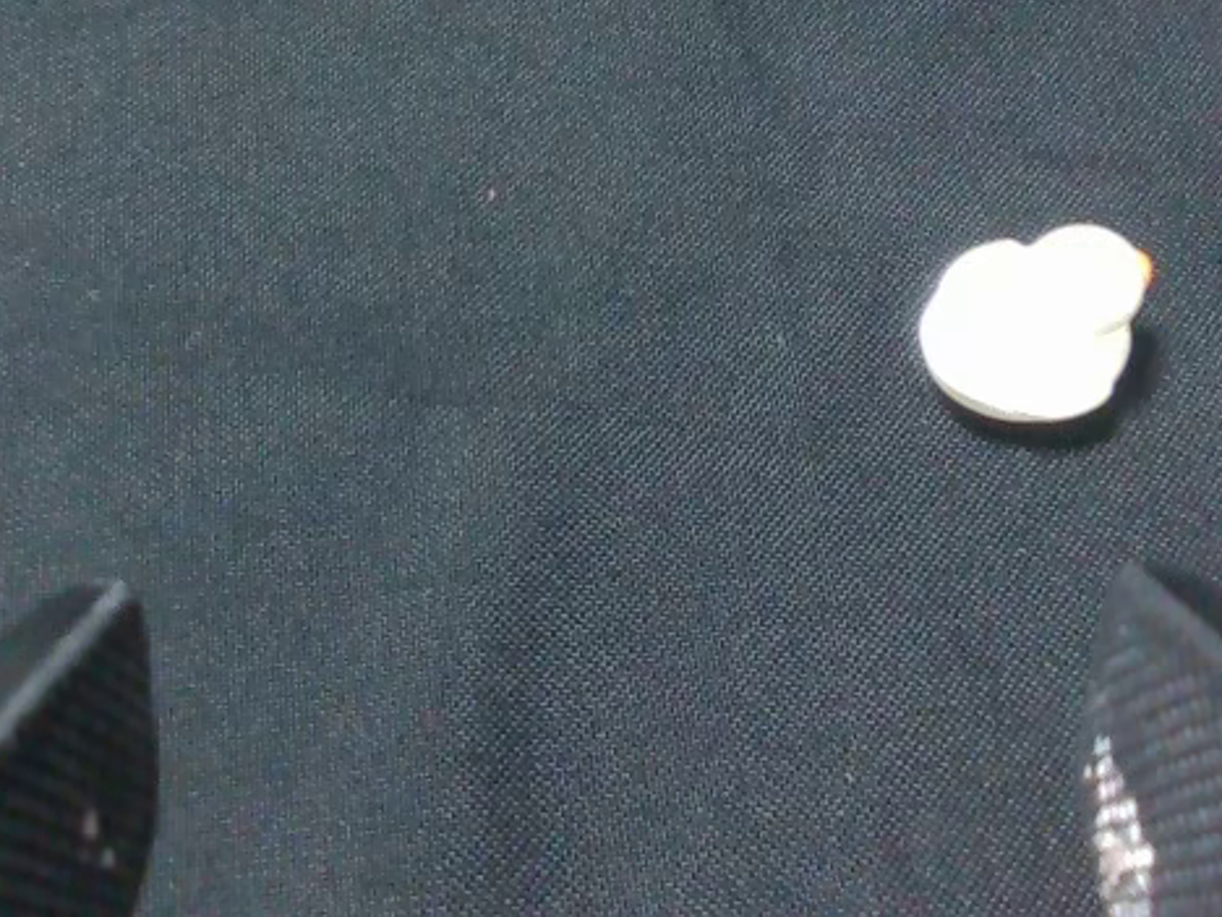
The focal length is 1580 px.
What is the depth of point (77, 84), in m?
0.424
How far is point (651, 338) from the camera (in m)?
0.387
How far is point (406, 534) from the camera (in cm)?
36.1
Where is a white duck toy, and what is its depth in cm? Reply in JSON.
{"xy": [1024, 335], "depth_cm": 35.6}
